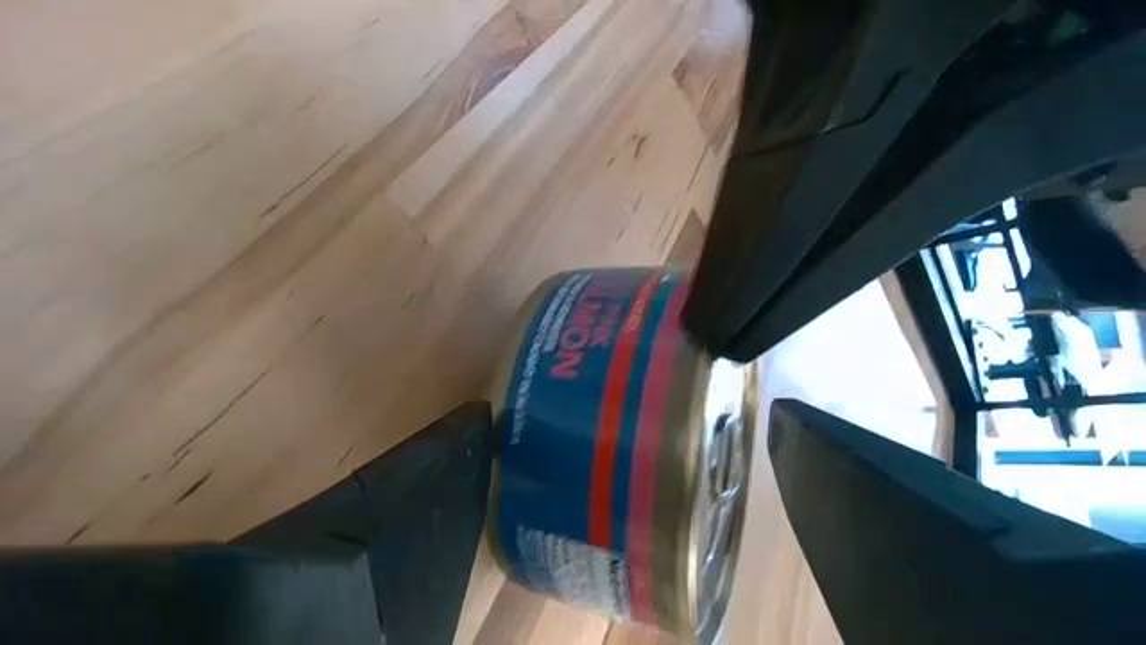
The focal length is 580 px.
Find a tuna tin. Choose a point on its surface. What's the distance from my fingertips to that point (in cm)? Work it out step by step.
Where the fingertips would meet: pixel (641, 421), depth ≈ 10.9 cm
Tuna tin: pixel (627, 412), depth ≈ 10.2 cm
Forward = object depth - fingertip depth = 10.2 - 10.9 = -0.7 cm
Right of the fingertips ≈ -0.3 cm
Down from the fingertips ≈ -0.3 cm
Total distance = sqrt(forward^2 + right^2 + down^2) = sqrt((-0.7)^2 + (-0.3)^2 + (-0.3)^2) = 0.8 cm
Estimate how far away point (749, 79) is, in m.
0.116
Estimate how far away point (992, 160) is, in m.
0.092
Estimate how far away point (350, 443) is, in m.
0.124
